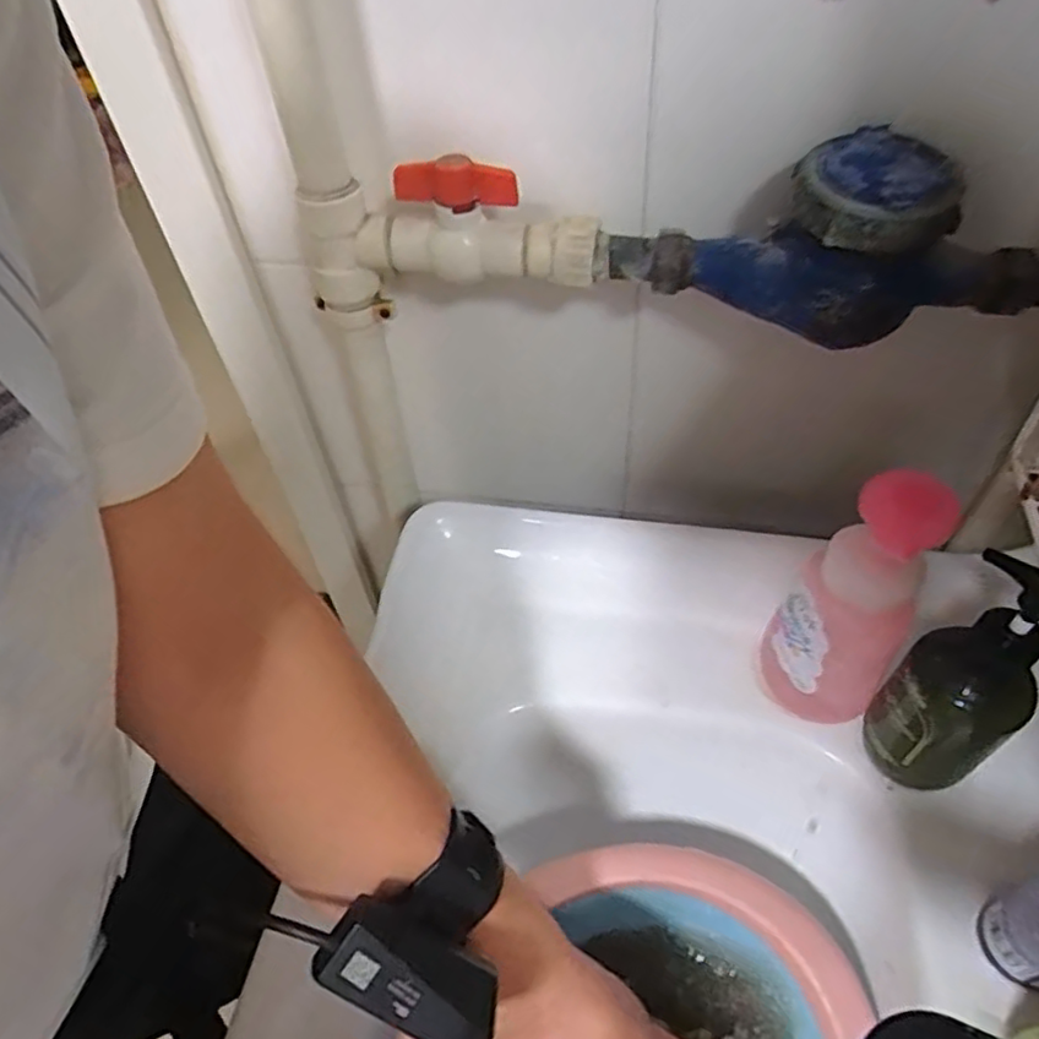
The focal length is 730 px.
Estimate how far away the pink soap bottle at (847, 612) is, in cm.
42.0
